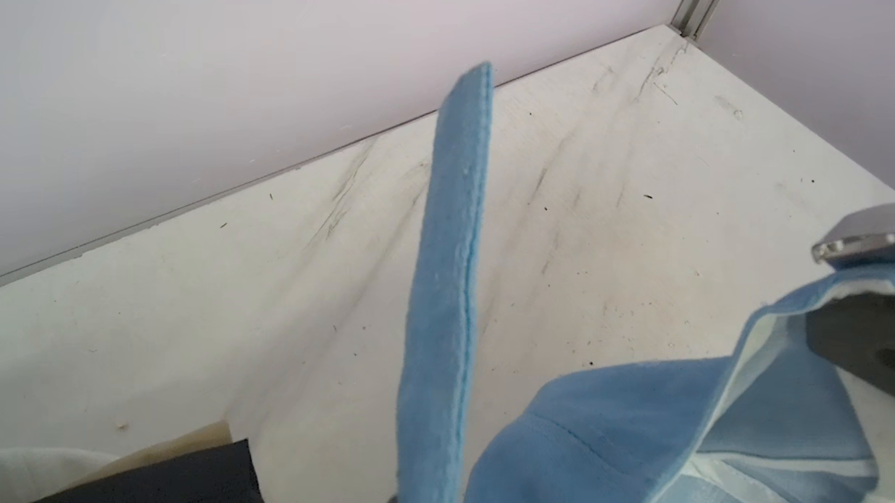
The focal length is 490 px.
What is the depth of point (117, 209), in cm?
37.7
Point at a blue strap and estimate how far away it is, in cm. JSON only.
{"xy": [442, 336], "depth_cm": 8.0}
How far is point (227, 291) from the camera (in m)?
0.351
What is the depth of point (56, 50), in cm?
28.5
